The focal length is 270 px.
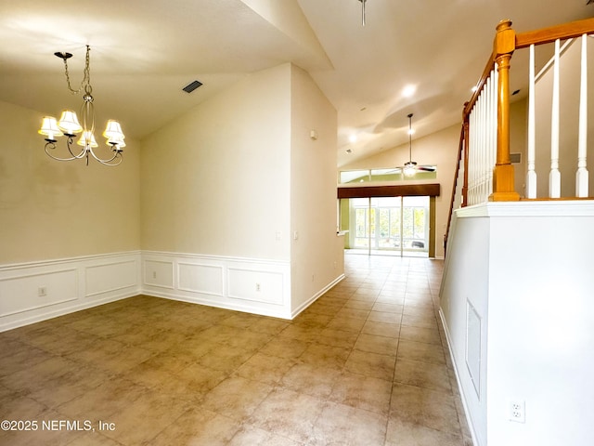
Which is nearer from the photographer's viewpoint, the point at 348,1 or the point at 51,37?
the point at 51,37

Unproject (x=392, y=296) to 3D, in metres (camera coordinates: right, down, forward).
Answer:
(1.76, 1.36, 5.05)

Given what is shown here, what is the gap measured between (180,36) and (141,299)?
425 centimetres

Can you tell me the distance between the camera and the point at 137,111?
4367 mm

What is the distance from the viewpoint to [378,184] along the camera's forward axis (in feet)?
33.9

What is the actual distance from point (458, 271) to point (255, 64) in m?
3.63

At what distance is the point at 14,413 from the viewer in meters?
2.08

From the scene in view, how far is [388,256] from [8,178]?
983 centimetres

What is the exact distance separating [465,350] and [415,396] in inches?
22.0

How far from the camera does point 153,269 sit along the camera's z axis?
5.21 metres

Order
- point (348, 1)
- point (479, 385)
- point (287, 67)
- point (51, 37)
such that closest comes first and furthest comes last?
point (479, 385) < point (51, 37) < point (348, 1) < point (287, 67)

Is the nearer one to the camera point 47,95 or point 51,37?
point 51,37

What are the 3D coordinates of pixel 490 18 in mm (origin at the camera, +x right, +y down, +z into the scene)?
(2758, -2917, 3896)

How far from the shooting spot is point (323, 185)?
16.9ft

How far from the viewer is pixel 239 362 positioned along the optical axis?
9.18 feet

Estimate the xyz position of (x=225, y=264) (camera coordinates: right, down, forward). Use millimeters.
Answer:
(-1142, 665, 4398)

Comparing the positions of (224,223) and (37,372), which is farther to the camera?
(224,223)

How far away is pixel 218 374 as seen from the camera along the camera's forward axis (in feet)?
8.48

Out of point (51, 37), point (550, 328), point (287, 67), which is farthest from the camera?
point (287, 67)

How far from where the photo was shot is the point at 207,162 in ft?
14.9

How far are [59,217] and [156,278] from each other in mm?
1788

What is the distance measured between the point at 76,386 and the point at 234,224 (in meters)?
2.56

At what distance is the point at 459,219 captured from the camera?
9.18ft
